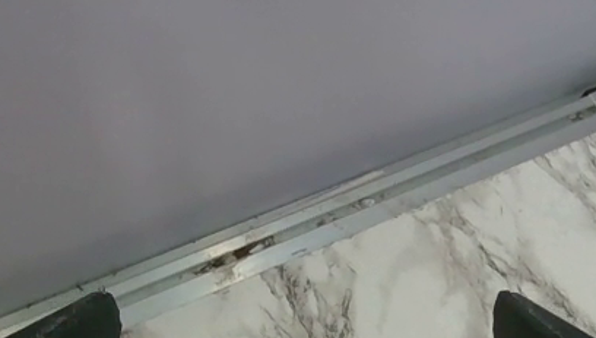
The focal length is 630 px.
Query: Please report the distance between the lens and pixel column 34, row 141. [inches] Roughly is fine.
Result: 13 in
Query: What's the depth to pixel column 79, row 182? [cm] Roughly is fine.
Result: 38 cm
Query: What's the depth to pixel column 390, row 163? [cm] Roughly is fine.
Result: 53 cm
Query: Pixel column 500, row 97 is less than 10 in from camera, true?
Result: no
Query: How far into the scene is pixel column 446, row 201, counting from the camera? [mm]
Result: 485 mm
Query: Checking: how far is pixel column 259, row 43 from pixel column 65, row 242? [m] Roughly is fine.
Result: 0.19 m
